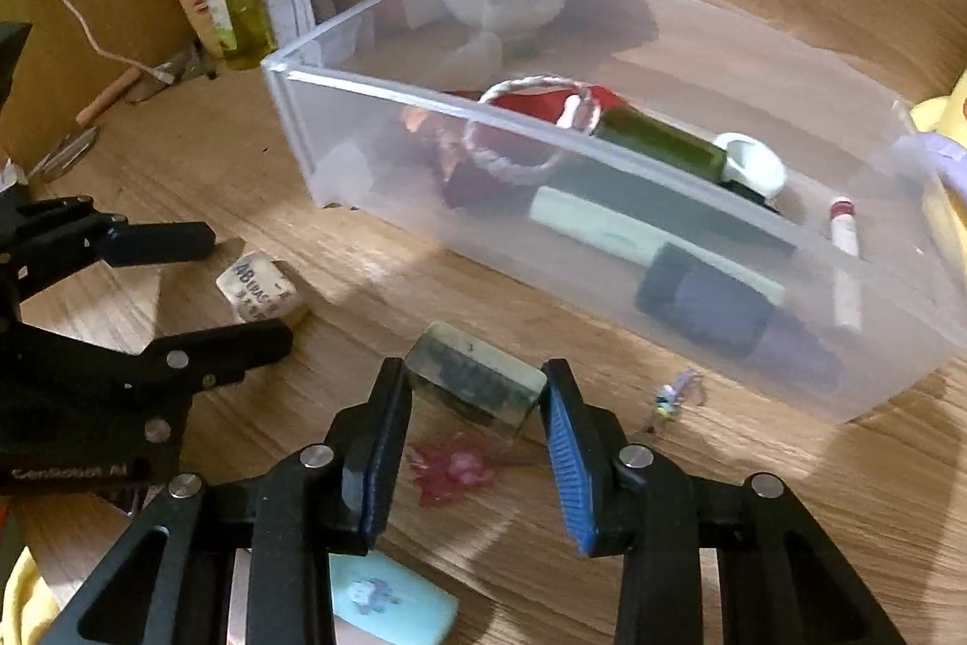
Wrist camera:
Is the dark bottle on the right-hand or left-hand side of the grey eraser in this picture?
right
Moving the grey eraser horizontally to reach the tiny charm: right or left?
right
Quick one: the grey eraser narrower than 4 centimeters? (yes/no)
Yes.
